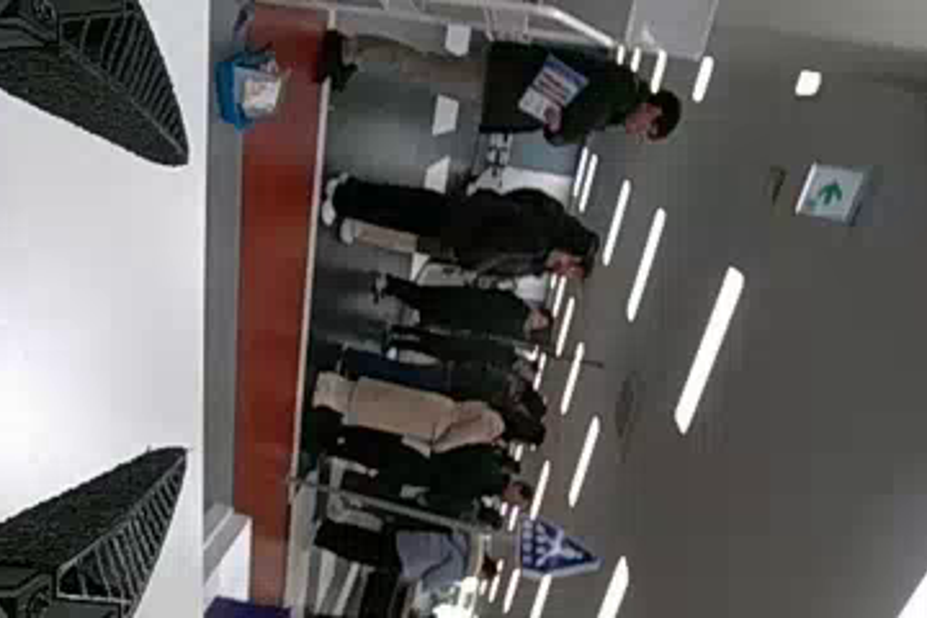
In reality, the exit sign at column 833, row 194 is 0.26 m wide.
The z-distance from the camera to the exit sign at column 833, row 194 is 2.65 m.
